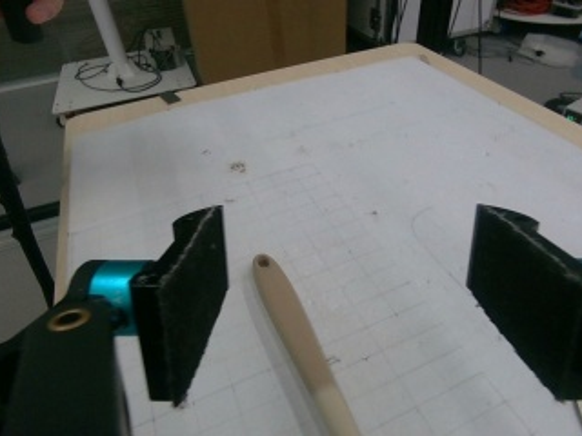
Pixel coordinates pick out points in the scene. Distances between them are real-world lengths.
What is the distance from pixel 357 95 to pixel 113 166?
1.043 feet

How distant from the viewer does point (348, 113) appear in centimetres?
49.2

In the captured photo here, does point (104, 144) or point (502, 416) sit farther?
point (104, 144)

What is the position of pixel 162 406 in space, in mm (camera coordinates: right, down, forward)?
(-77, 113, 241)

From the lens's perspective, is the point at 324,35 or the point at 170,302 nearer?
the point at 170,302

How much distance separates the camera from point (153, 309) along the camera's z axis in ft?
0.22

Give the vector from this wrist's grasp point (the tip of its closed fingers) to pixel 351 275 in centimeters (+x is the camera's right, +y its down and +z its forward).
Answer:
(3.3, 3.8, 19.1)

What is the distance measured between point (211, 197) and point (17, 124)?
218.4 cm

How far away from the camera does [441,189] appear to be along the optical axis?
368 millimetres

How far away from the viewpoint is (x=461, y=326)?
0.856 ft

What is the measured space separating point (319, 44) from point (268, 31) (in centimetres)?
25.9

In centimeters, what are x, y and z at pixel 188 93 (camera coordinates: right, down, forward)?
(-14.9, -18.2, 58.3)

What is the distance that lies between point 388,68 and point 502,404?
19.67 inches

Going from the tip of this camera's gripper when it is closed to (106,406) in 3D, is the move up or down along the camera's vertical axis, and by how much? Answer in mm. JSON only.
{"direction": "down", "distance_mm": 16}

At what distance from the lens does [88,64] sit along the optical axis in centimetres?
227.5

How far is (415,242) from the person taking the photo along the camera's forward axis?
0.32 m

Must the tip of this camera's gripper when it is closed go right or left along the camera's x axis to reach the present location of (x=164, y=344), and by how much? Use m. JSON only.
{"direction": "left", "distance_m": 0.035}

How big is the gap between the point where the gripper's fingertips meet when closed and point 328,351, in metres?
0.17

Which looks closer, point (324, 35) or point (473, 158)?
point (473, 158)

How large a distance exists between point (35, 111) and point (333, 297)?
7.936 feet

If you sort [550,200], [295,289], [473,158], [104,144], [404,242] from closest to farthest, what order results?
[295,289] → [404,242] → [550,200] → [473,158] → [104,144]

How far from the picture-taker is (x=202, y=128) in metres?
0.49

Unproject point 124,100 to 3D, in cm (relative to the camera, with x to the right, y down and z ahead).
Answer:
(-78.0, -55.2, 188.5)

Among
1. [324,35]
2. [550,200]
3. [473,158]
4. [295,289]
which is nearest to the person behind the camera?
[295,289]

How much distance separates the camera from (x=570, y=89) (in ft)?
6.03

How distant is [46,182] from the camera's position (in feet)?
5.43

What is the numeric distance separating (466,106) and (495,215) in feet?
1.48
